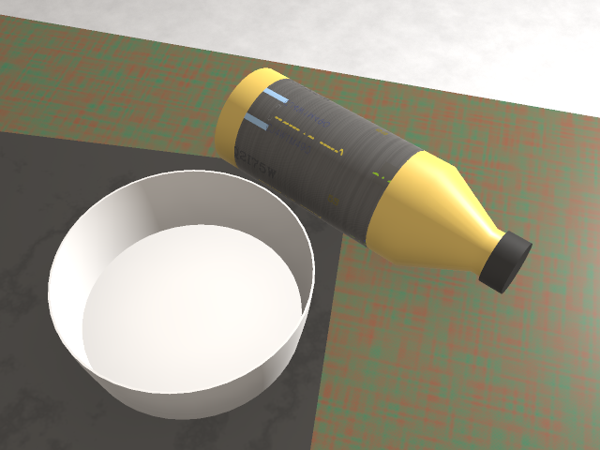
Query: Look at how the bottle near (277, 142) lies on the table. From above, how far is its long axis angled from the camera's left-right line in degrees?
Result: 38°.
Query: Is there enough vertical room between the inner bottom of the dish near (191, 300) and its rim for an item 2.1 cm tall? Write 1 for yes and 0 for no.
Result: 1
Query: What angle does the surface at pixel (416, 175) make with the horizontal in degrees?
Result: 6°.
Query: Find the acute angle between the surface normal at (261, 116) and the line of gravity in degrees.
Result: 31°.
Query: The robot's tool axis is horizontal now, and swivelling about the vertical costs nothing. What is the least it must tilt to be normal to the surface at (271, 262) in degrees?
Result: 90°.
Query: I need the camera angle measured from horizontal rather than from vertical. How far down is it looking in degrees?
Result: 53°.
